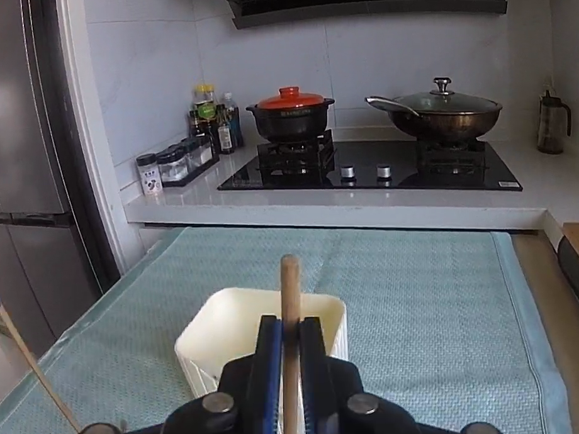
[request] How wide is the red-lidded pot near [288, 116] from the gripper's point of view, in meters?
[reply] Around 0.205 meters across.
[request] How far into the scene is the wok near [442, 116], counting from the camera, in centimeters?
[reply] The depth is 83.5 centimeters.
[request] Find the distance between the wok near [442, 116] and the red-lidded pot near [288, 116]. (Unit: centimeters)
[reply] I get 40.4 centimeters.
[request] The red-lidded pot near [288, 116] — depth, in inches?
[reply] Around 39.8 inches.
